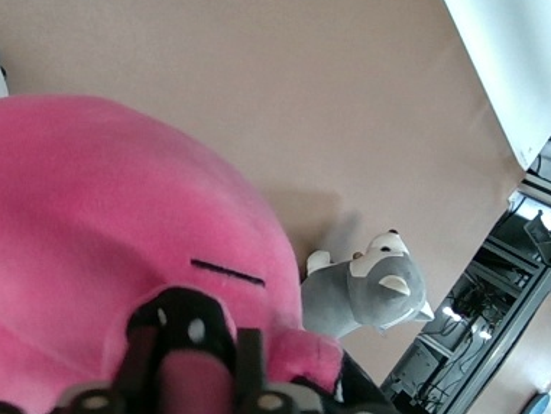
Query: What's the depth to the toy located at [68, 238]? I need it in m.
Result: roughly 0.168 m
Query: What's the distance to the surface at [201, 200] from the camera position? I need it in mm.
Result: roughly 181 mm
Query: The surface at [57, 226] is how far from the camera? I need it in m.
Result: roughly 0.169 m
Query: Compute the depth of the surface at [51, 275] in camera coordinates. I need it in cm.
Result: roughly 16.2 cm
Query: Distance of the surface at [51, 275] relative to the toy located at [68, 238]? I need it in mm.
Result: roughly 12 mm
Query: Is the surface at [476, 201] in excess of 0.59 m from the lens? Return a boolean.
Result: true
